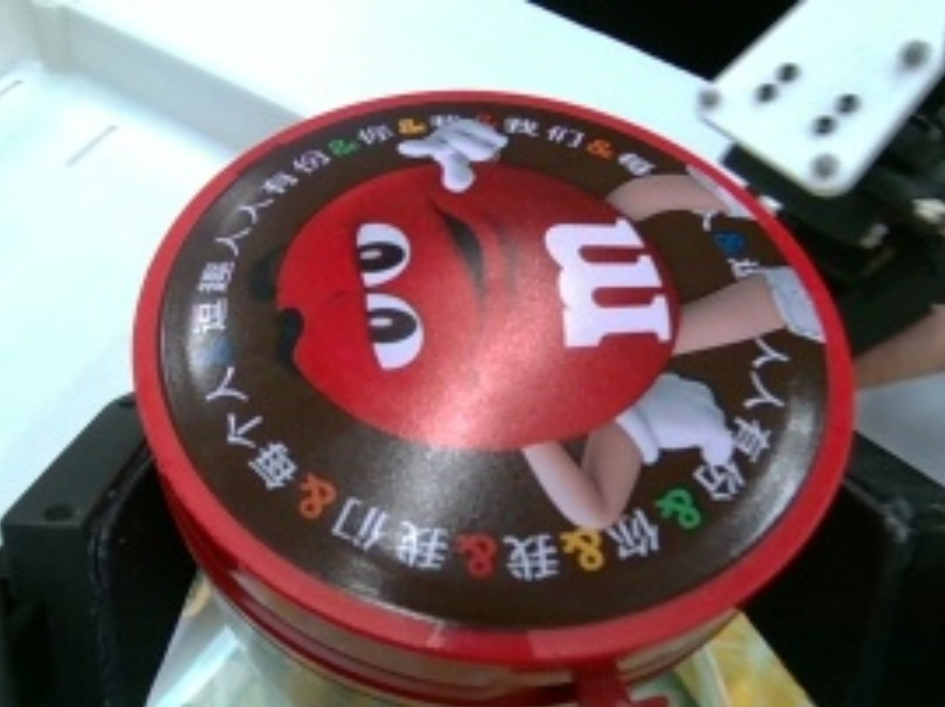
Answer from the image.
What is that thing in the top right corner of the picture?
It's a pale, flat plate with several dark holes or screws in it.

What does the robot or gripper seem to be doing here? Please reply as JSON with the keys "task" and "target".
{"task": "gripping or handling a container", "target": "round candy container with a red-rimmed top"}

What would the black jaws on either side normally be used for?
Gripping and holding objects

Set the gripper width for the red cartoon lid seen at 491,400: how wide is it (cm)? No need to be exact. Return JSON.
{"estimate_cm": 7}

How far back from the lens is the red cartoon lid seen at 491,400 (cm)? No need to be exact. Return JSON.
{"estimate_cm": 7}

